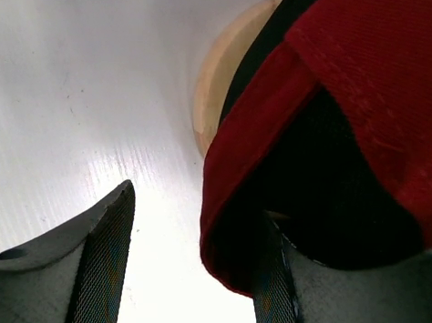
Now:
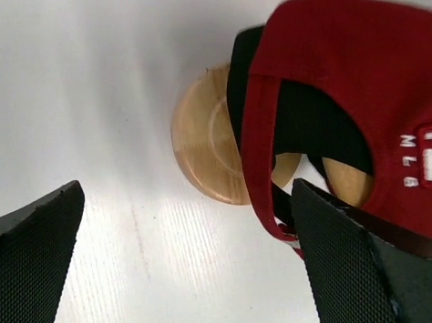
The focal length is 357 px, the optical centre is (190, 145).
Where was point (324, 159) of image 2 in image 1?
moved
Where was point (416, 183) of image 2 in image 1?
out of view
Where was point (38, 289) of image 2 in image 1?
on the gripper
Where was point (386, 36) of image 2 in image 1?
out of view
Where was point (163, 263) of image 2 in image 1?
[155, 287]
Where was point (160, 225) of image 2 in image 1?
[149, 240]
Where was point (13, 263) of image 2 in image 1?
on the gripper
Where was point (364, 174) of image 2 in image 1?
moved
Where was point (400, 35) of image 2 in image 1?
out of view
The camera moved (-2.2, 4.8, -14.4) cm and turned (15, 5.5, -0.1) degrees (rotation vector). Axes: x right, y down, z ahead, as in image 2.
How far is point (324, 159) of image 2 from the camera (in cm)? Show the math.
Same point in image 1: it moved, so can't triangulate
Depth by eye ≈ 18.5 cm
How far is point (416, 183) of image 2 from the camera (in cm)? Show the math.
Same point in image 1: out of view, so can't triangulate
Depth by eye ≈ 17.3 cm
